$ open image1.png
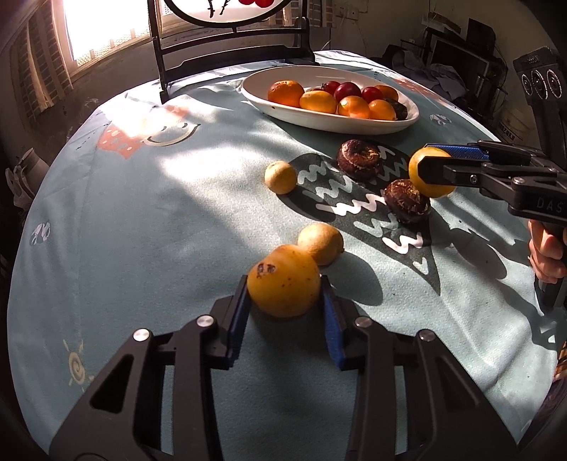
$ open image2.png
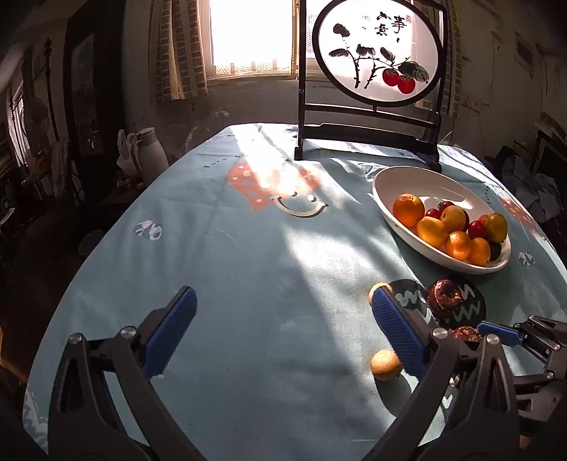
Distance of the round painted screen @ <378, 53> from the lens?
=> 336 mm
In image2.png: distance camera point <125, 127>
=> 1079 mm
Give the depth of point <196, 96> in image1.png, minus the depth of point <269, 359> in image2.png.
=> 154 mm
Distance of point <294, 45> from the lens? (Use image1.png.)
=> 428 mm
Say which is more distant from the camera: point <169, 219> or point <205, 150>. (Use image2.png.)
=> point <205, 150>
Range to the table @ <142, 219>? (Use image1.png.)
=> 153 mm
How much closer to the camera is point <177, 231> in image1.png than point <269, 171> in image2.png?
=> 229 mm
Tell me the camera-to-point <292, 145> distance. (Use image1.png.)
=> 205 mm
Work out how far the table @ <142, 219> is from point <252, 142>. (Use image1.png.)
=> 132 mm
